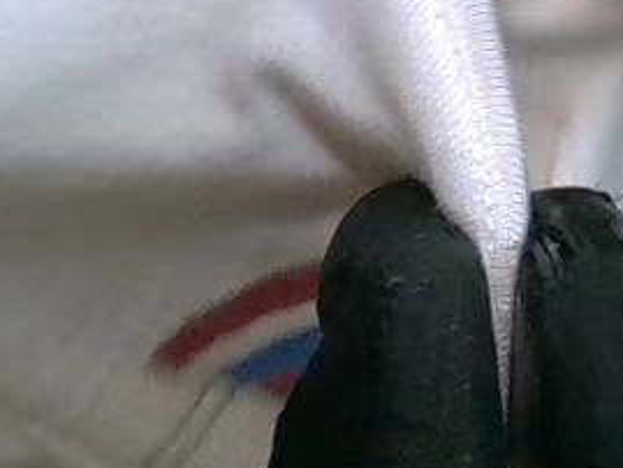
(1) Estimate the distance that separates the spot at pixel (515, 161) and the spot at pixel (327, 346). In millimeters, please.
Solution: About 24 mm.
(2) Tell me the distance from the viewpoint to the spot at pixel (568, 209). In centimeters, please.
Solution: About 7.9 cm.
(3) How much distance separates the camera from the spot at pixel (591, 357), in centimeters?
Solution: About 6.6 cm.
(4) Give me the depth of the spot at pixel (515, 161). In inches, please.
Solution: About 3.2 in.
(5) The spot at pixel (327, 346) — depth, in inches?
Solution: About 2.9 in.
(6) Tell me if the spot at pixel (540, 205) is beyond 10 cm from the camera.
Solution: No.
